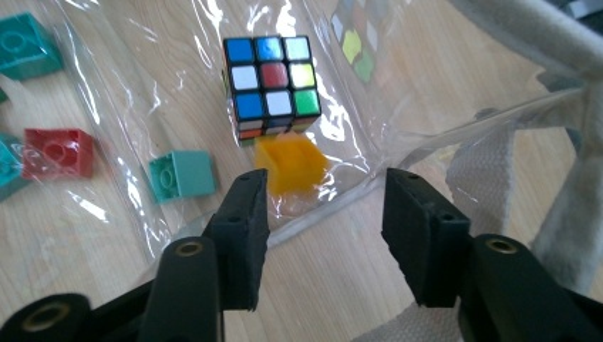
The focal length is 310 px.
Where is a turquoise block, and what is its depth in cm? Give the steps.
Location: (181, 170)
Opposite edges: (152, 179), (210, 169)
Apparent size = √((210 − 152)² + (179 − 169)²) = 59 px
Physical size ≈ 4.0 cm
Distance = focal length × physical size / apparent size = 310 × 4.0 / 59 = 21.0 cm
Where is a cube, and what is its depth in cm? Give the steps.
Location: (269, 74)
Opposite edges: (228, 90), (315, 75)
Apparent size = √((315 − 228)² + (90 − 75)²) = 88 px
Physical size ≈ 5.7 cm
Distance = focal length × physical size / apparent size = 310 × 5.7 / 88 = 20.1 cm
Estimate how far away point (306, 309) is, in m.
0.240
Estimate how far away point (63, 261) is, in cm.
20.9
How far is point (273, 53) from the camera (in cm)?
19.9
